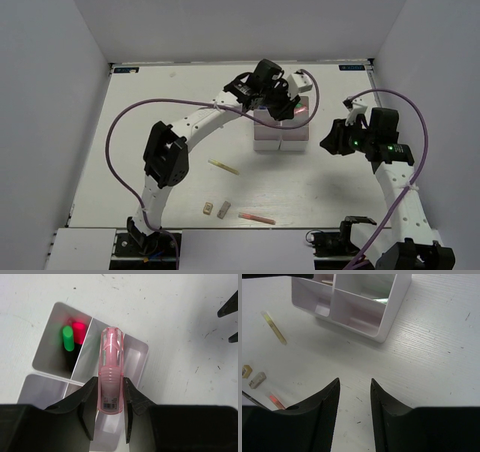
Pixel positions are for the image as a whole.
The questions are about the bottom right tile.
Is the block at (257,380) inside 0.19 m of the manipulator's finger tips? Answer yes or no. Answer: no
